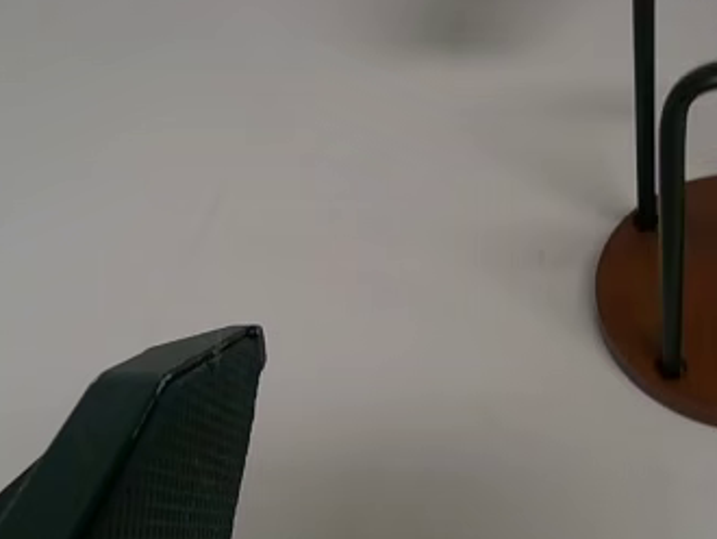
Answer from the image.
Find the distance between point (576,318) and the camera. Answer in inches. 10.3
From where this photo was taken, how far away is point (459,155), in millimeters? 327
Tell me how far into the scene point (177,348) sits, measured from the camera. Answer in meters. 0.093
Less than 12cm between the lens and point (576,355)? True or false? False
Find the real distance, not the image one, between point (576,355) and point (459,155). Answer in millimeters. 106
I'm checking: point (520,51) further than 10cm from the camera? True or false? True
